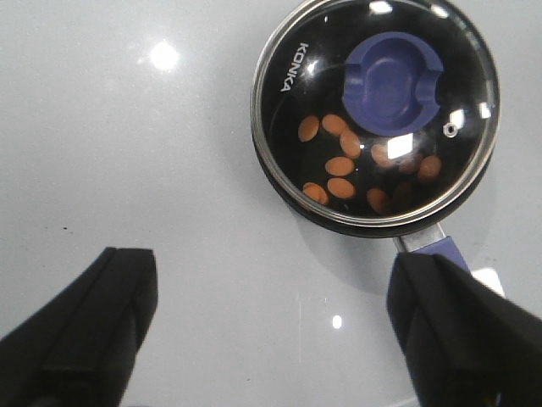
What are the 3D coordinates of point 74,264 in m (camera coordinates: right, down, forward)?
(-0.177, 0.072, 0.377)

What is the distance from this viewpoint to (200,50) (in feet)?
1.324

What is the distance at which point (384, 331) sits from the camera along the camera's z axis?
36.4cm

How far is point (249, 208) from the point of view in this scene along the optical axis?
0.382m

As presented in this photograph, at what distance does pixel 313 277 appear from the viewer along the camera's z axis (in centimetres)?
37.2

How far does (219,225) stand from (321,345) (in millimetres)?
138

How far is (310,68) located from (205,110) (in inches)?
5.04

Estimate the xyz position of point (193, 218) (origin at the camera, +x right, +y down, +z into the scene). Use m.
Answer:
(-0.072, 0.031, 0.381)

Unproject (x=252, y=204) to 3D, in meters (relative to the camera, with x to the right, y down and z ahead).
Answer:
(-0.017, 0.019, 0.382)

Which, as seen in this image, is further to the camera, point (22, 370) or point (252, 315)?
point (252, 315)

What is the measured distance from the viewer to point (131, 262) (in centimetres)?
10.0

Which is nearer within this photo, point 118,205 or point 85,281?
point 85,281

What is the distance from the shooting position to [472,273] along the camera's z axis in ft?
1.204

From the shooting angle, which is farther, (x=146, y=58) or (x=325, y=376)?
(x=146, y=58)

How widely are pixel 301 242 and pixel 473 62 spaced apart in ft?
0.651

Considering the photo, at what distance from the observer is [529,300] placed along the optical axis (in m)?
0.362

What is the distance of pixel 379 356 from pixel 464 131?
0.662 feet

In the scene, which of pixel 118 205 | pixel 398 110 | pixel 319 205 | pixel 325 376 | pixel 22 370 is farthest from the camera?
pixel 118 205

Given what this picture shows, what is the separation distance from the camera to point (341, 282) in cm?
37.1

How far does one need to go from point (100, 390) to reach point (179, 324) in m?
0.313

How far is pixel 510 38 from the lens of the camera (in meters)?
0.397

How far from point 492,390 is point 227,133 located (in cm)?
34.0

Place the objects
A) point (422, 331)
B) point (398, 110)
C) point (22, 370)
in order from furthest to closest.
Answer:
point (398, 110), point (422, 331), point (22, 370)
